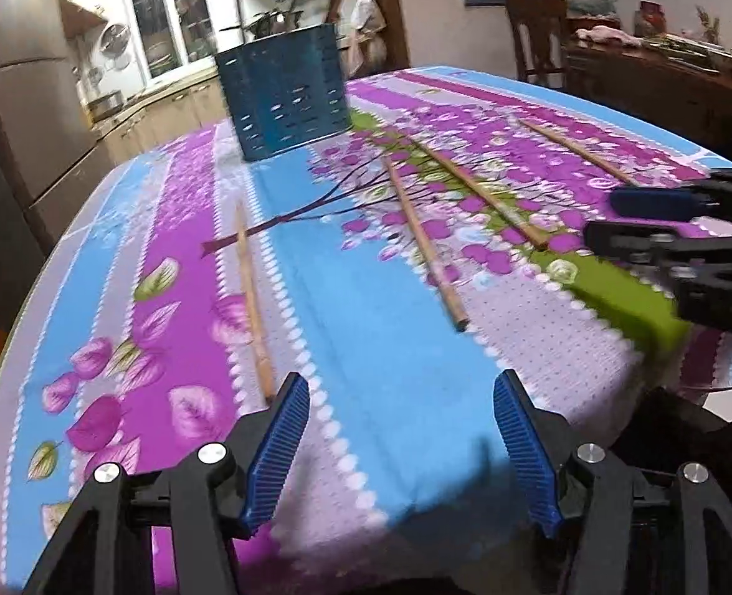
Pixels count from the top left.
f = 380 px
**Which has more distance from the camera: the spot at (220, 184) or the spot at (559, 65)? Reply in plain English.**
Comparing the spot at (220, 184) and the spot at (559, 65), the more distant object is the spot at (559, 65).

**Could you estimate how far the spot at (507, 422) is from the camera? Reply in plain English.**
From the lens, the spot at (507, 422) is about 10.2 cm away.

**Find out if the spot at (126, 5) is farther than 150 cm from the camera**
yes

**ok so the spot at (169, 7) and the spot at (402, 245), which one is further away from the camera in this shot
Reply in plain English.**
For the spot at (169, 7) versus the spot at (402, 245), the deeper object is the spot at (169, 7).

